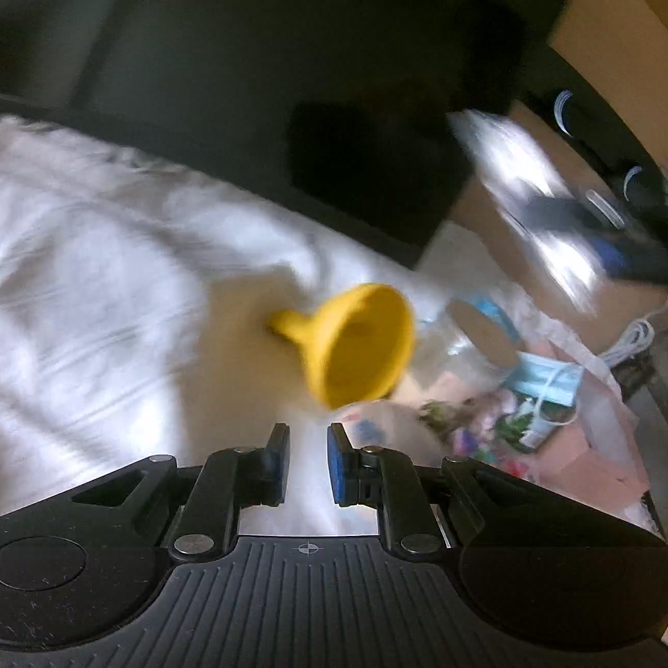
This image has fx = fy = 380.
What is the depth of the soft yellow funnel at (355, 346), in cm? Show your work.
Actual size ≈ 8.1 cm
Edges: (303, 364), (414, 326)
Apparent size = √((414 − 303)² + (364 − 326)²) = 117 px
Distance = focal length × actual size ÷ apparent size = 380 × 8.1 ÷ 117 = 26.3 cm
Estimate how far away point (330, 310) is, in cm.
24.3
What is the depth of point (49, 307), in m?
0.19
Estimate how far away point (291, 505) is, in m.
0.22
